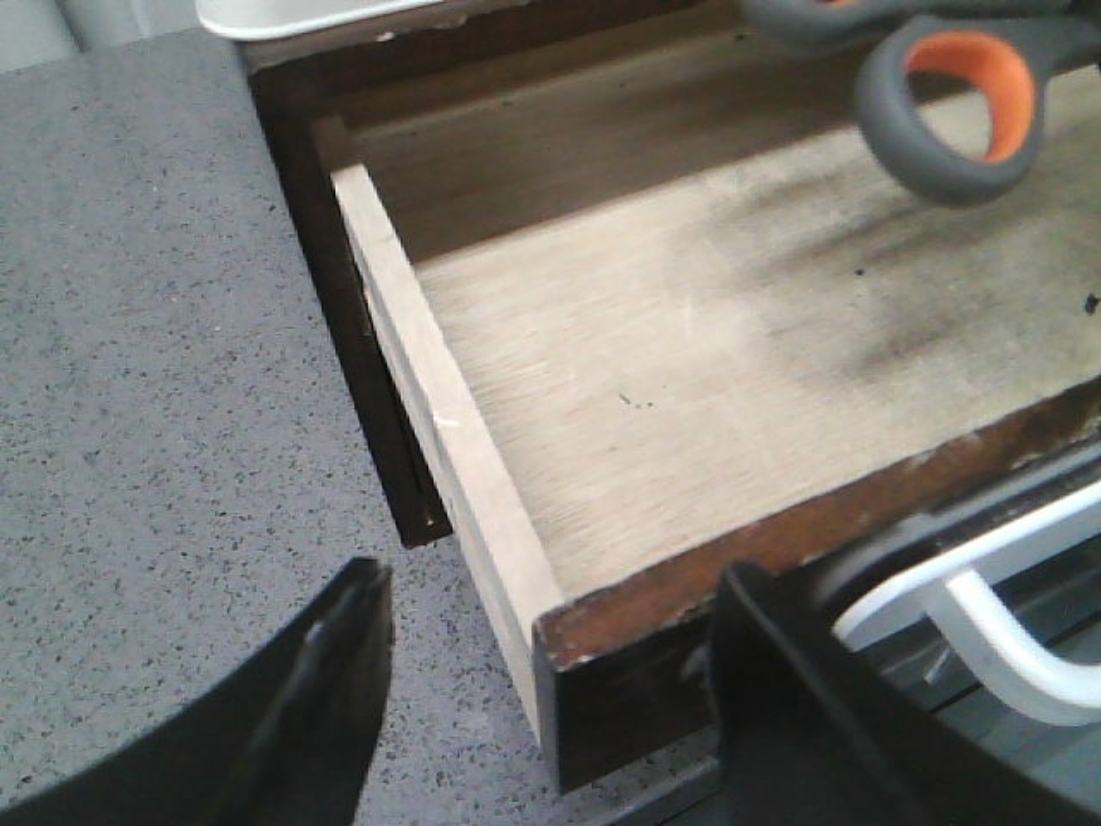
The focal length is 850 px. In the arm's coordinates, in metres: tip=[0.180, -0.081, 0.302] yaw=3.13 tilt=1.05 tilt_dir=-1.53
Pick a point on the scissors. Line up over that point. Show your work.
Scissors: pixel (1003, 47)
Spot straight below the gripper: (551, 645)
Gap right in the picture ≈ 0.089 m
Gap up in the picture ≈ 0.109 m
Picture right, in the arm's axes = (cos(yaw), sin(yaw)) = (cos(3.13), sin(3.13)) = (-1.000, 0.012)
Picture up, in the arm's axes = (-sin(yaw), cos(yaw)) = (-0.012, -1.000)
Move = gap right · picture right + gap up · picture up = 0.089 · (-1.000, 0.012) + 0.109 · (-0.012, -1.000) = (-0.090, -0.108) m
Goal = tip + move = (0.180, -0.081) + (-0.090, -0.108) = (0.090, -0.189) m
Length of the move = √((-0.090)² + (-0.108)²) = 0.141 m
Lined up before the move (within 0.02 m)? 0.141 ≥ 0.02, so no
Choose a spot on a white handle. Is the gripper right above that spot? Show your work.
White handle: pixel (1053, 689)
Spot straight below the gripper: (551, 645)
Gap right in the picture ≈ 0.085 m
Gap up in the picture ≈ 0.004 m
Picture right, in the arm's axes = (cos(yaw), sin(yaw)) = (cos(3.13), sin(3.13)) = (-1.000, 0.012)
Picture up, in the arm's axes = (-sin(yaw), cos(yaw)) = (-0.012, -1.000)
Move = gap right · picture right + gap up · picture up = 0.085 · (-1.000, 0.012) + 0.004 · (-0.012, -1.000) = (-0.085, -0.003) m
Goal = tip + move = (0.180, -0.081) + (-0.085, -0.003) = (0.095, -0.084) m
Length of the move = √((-0.085)² + (-0.003)²) = 0.085 m
Lined up (within 0.02 m)? 0.085 ≥ 0.02, so no
